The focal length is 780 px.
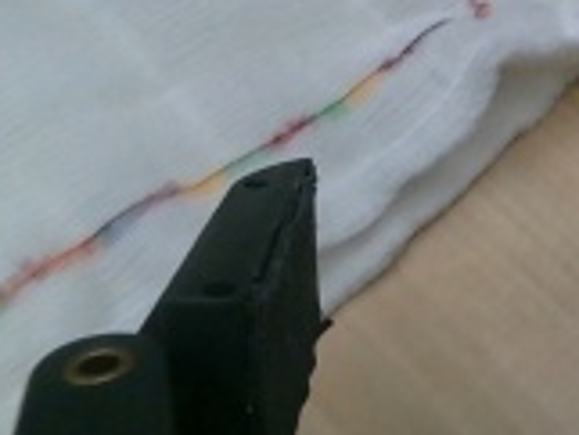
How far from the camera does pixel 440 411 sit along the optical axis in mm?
152

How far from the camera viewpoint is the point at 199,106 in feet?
0.58

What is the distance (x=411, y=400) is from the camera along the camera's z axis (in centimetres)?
15.3

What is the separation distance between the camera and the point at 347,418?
15.3cm

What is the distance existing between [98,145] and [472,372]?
91 millimetres

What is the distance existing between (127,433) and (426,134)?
0.404 ft

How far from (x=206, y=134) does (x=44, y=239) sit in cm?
3.8

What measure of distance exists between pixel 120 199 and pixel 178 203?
0.01m

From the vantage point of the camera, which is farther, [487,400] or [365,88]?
[365,88]

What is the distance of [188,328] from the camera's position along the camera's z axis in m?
0.07

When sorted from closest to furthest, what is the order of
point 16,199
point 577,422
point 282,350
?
1. point 282,350
2. point 577,422
3. point 16,199

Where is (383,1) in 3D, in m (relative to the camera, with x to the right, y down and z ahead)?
(0.023, -0.054, 0.191)

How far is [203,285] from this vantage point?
76 millimetres

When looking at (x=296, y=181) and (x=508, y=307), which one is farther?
(x=508, y=307)

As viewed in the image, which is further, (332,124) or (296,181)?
(332,124)

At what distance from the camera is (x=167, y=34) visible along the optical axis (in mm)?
183

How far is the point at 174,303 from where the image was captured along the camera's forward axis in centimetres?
7.4

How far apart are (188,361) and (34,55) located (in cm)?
12.7

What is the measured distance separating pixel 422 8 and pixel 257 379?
0.14m

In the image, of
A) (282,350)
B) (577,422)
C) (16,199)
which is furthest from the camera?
(16,199)

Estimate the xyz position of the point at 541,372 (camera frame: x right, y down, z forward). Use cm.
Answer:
(5.1, 3.1, 15.3)

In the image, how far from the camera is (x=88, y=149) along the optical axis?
0.566 feet

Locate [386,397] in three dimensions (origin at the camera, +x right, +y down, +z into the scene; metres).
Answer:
(0.019, 0.035, 0.154)
